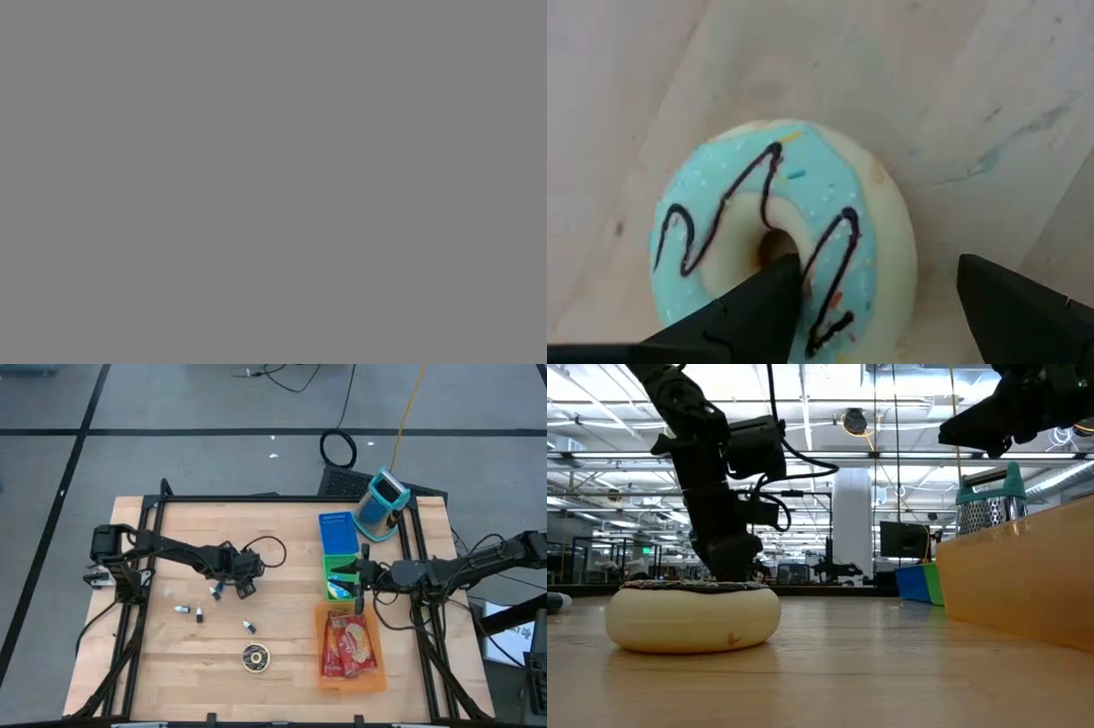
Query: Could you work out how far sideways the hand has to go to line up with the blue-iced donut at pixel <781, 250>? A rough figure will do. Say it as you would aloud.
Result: left: three centimetres
